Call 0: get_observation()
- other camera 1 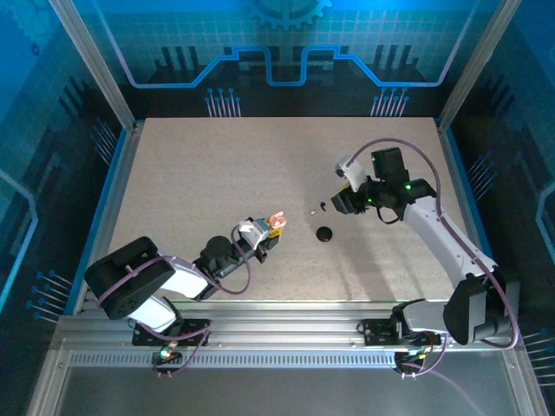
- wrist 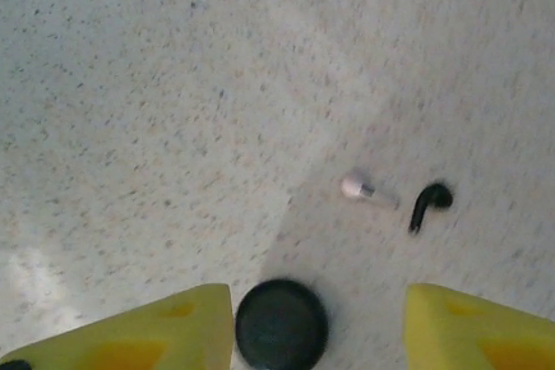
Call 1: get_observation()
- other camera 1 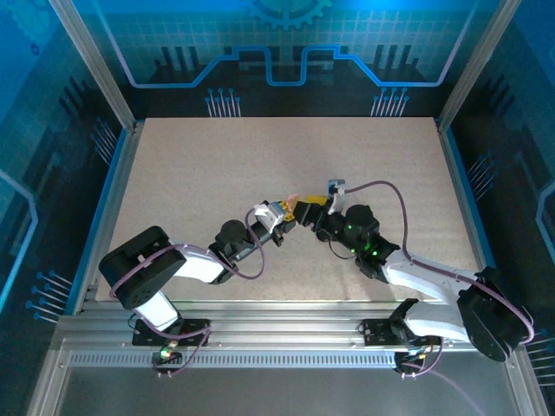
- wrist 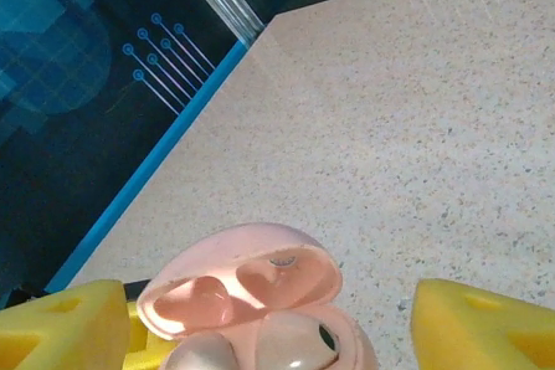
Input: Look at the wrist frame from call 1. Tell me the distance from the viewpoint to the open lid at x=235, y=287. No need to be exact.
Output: About 11 centimetres.
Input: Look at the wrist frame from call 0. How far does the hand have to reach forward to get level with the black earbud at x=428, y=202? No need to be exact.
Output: Looks like 16 centimetres.
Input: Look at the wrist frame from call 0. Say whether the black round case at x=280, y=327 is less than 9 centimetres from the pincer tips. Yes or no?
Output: no
